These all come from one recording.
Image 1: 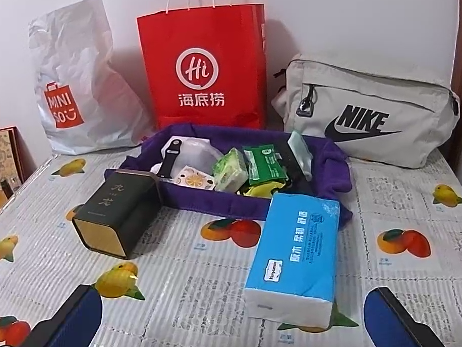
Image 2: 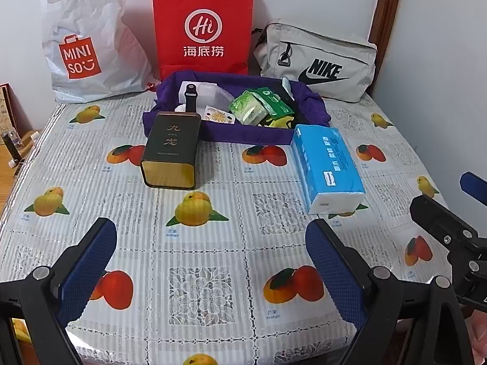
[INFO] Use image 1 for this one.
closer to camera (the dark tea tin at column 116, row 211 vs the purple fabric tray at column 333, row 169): The dark tea tin
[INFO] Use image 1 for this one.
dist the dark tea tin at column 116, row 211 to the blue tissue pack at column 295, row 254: 9.0 in
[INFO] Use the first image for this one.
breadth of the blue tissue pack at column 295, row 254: 3.4 in
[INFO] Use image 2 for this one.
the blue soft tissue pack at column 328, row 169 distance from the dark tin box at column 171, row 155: 9.3 in
